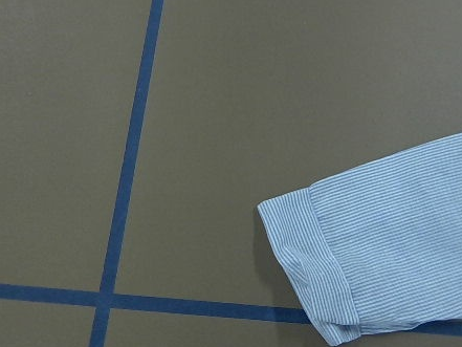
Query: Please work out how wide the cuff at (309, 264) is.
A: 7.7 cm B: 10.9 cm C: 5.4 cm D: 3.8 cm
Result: D: 3.8 cm
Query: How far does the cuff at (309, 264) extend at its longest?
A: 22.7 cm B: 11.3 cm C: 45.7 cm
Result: B: 11.3 cm
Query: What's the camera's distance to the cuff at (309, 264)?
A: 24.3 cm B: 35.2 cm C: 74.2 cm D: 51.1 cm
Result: B: 35.2 cm
